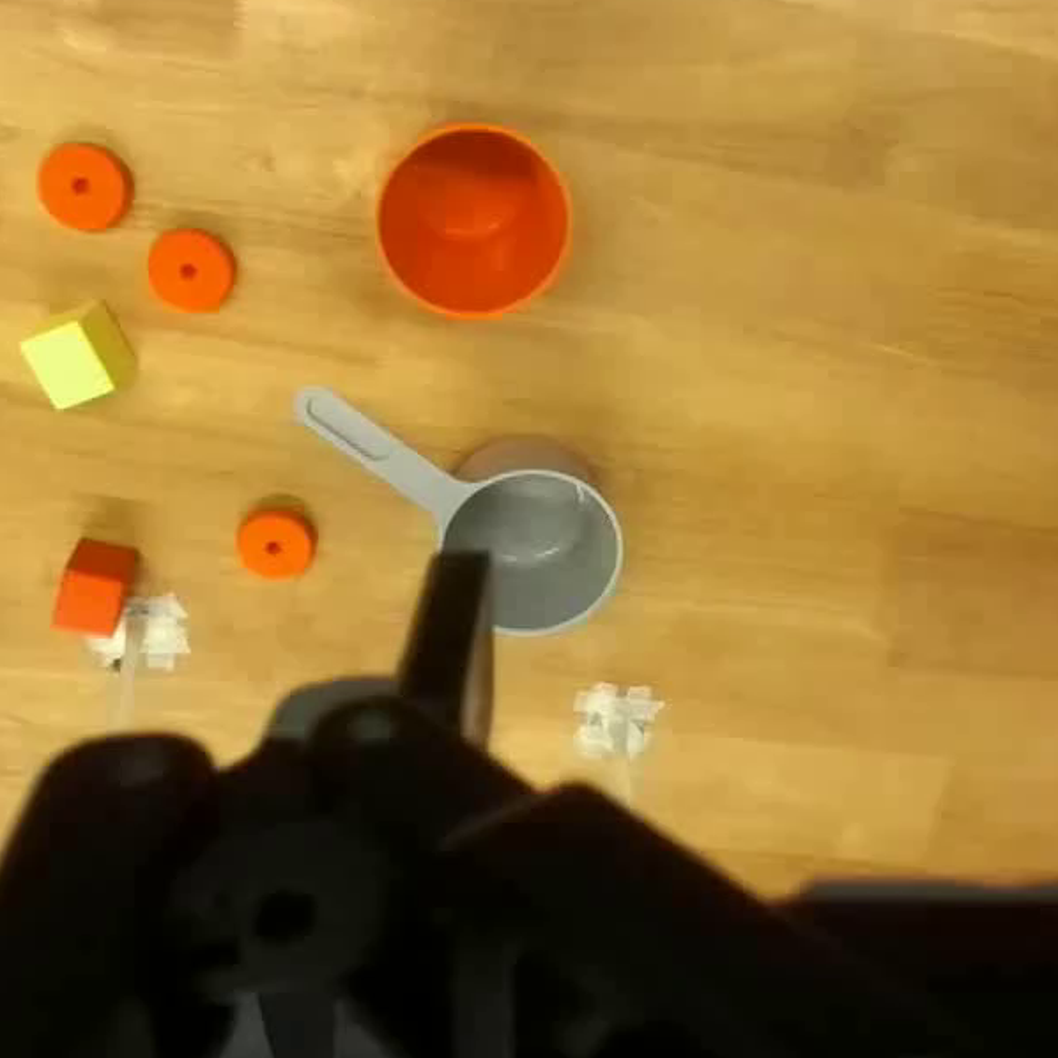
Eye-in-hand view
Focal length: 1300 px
Suppose the fingers open to 60 mm. Is the yellow cube at (80, 354) too wide to slip between them?
(A) Yes (B) No
Answer:
(B) No
Camera stays still; the yellow cube at (80, 354) moves. Right or left to be horizontally centred?
(A) right (B) left
Answer:
(A) right
